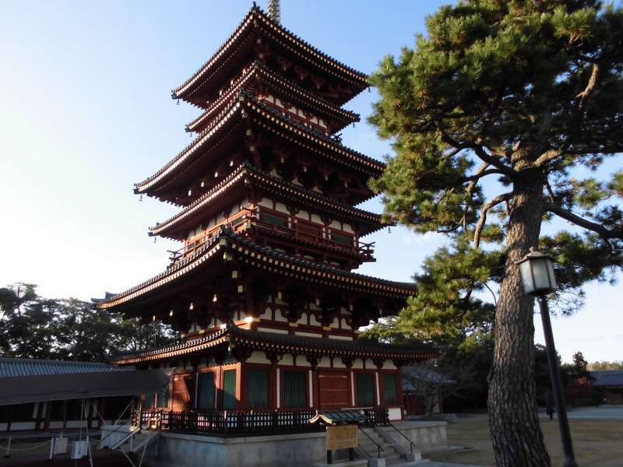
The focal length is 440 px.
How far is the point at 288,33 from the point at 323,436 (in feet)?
60.1

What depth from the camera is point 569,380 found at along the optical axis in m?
52.6

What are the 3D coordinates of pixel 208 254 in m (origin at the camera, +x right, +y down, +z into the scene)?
(-3.34, 0.67, 14.34)

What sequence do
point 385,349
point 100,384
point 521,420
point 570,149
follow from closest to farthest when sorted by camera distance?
point 521,420 < point 570,149 < point 100,384 < point 385,349

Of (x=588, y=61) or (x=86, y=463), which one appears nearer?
(x=588, y=61)

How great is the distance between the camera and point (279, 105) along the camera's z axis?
22.2 metres

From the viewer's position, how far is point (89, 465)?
14.8 meters

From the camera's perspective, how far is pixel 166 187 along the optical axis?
22.7 m

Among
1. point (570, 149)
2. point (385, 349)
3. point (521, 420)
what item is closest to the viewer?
point (521, 420)

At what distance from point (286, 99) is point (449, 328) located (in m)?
14.8

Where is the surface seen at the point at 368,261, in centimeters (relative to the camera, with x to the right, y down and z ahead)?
(263, 127, 2031)

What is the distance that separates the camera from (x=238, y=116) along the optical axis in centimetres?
1755

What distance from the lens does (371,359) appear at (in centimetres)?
1908

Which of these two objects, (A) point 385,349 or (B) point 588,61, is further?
(A) point 385,349

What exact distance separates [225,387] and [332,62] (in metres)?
17.2

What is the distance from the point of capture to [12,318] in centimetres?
4600

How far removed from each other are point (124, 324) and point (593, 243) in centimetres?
4848

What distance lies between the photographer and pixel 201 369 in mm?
17344

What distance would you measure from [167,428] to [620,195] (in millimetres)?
16866

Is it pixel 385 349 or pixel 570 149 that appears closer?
pixel 570 149

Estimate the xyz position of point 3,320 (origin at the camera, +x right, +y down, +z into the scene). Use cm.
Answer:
(-3212, 906, 4616)

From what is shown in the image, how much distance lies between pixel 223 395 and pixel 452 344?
31.5 m

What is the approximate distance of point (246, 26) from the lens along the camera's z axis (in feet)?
69.7
